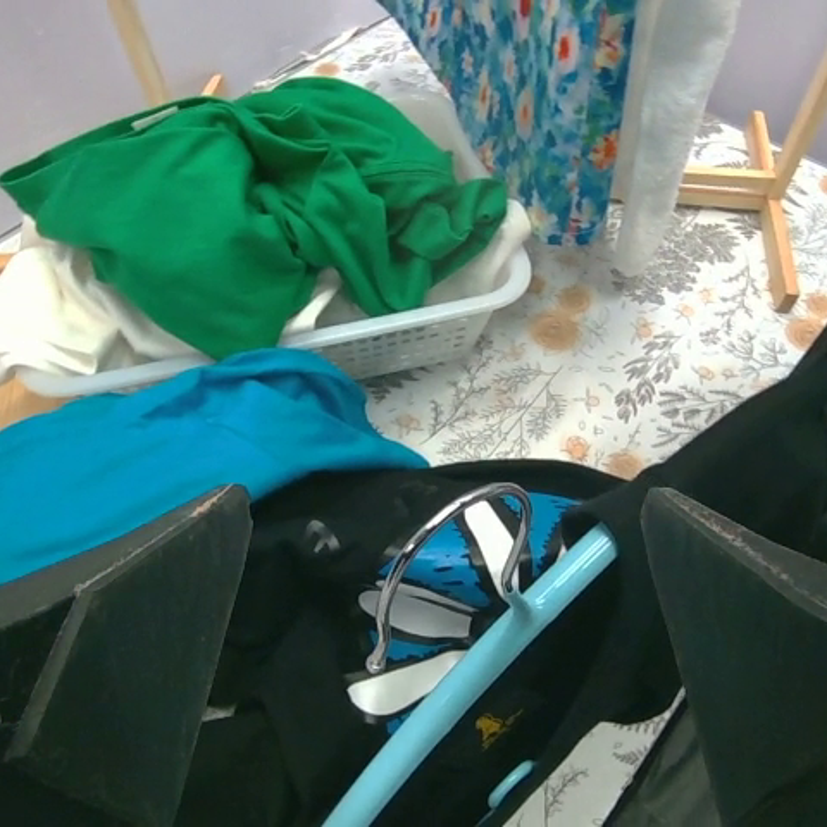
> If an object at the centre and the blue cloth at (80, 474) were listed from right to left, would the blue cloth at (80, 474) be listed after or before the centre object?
after
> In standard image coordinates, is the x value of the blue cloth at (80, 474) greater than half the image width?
no
